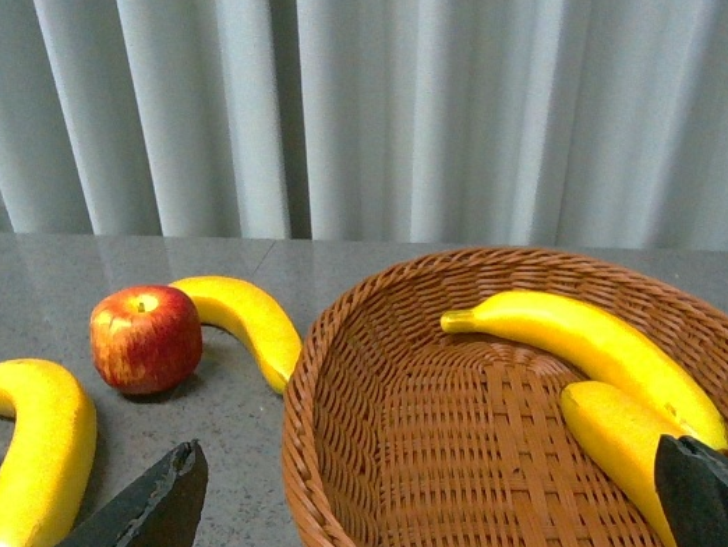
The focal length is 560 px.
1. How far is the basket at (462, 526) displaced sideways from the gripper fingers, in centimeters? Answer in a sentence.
The left-right offset of the basket at (462, 526) with respect to the end effector is 3.7 cm right.
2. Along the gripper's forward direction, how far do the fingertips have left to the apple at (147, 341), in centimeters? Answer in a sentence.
The approach depth from the fingertips to the apple at (147, 341) is about 22.3 cm.
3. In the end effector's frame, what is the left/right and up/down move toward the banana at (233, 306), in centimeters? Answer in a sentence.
The sideways and vertical offset from the gripper's axis to the banana at (233, 306) is 11.1 cm left and 12.6 cm down.
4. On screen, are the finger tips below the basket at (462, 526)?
No.
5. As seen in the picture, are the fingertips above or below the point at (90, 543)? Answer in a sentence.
In the picture, the fingertips are above the point at (90, 543).
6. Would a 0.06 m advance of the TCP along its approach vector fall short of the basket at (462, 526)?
yes
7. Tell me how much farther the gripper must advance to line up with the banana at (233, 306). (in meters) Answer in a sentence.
Counting only the direction the gripper points, the banana at (233, 306) is ahead of the jaw tips by 0.296 m.
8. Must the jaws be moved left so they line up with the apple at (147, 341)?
yes
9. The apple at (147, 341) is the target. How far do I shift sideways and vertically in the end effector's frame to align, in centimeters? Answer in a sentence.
In the gripper's frame, pointing the fingers straight at the apple at (147, 341) calls for a shift of 14.9 cm left and 11.3 cm down.
